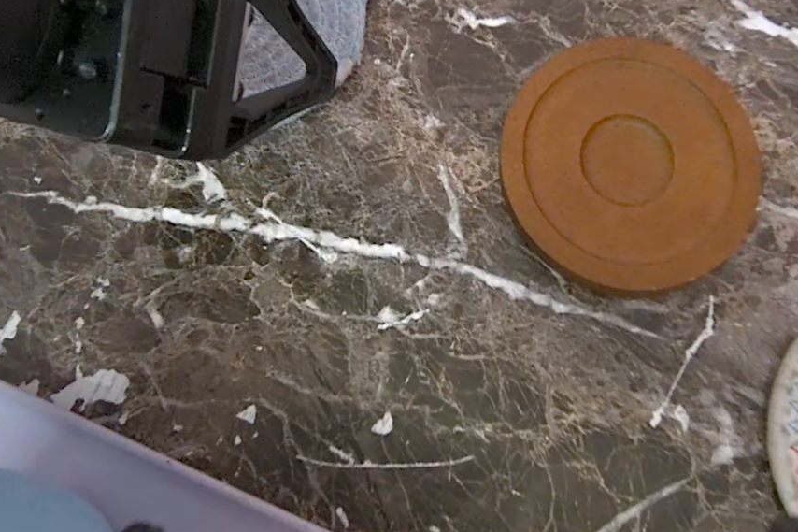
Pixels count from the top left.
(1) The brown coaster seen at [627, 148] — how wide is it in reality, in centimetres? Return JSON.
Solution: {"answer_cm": 10.8}
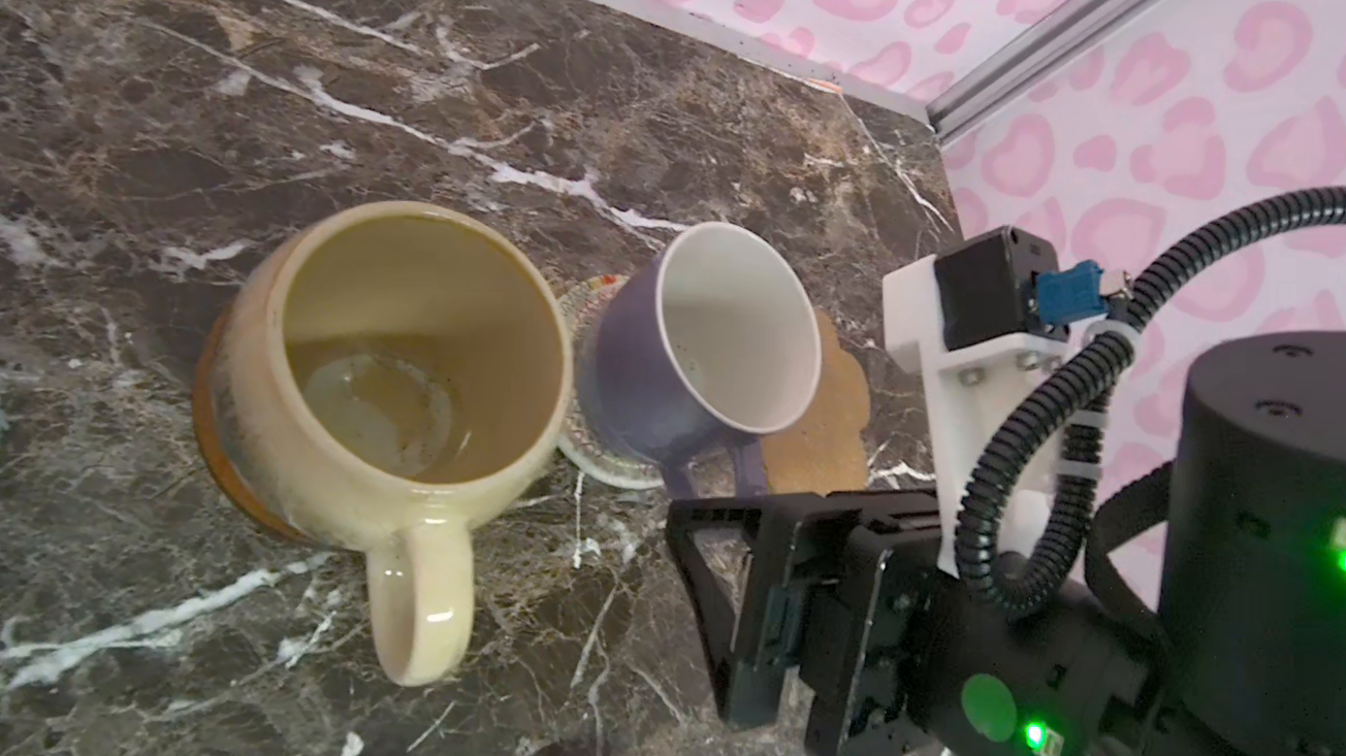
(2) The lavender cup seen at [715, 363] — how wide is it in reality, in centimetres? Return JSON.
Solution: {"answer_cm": 9.0}
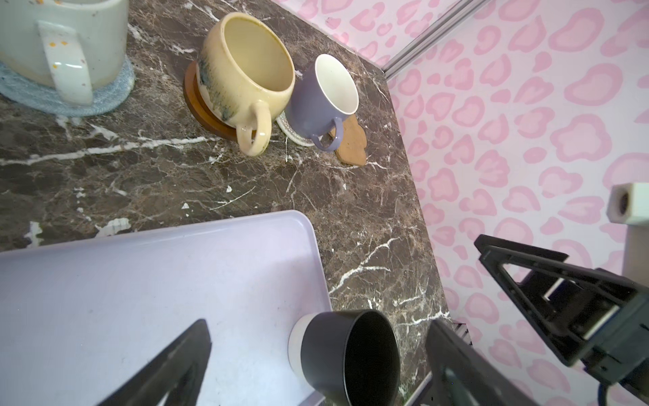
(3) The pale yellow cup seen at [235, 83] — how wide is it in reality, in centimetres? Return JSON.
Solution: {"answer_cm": 11.0}
